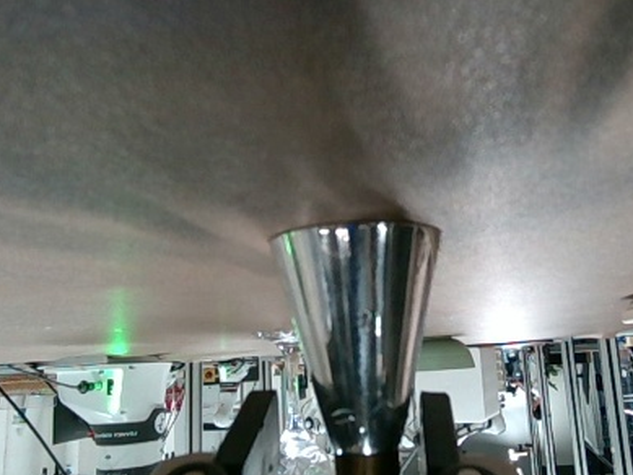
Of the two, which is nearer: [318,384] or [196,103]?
[196,103]

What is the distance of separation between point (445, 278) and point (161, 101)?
0.182 metres

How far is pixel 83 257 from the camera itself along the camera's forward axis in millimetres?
158

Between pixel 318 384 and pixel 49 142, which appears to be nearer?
pixel 49 142

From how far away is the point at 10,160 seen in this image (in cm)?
8.6

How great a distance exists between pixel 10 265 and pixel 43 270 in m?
0.011

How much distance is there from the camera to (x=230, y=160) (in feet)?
0.291

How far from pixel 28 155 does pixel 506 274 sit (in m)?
0.183

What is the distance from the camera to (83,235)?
133 mm

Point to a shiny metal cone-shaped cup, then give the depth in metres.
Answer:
(357, 322), 0.135 metres

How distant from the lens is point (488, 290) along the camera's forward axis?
0.290 metres

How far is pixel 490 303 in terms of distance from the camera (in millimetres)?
371

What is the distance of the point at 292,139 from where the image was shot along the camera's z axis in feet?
0.267

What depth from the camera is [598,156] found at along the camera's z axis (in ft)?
0.306

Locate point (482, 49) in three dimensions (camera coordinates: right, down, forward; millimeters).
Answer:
(16, -18, 59)

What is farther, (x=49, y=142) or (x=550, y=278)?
(x=550, y=278)

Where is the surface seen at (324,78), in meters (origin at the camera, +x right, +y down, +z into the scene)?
(0.001, -0.016, 0.064)

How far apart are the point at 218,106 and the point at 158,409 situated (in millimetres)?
1203
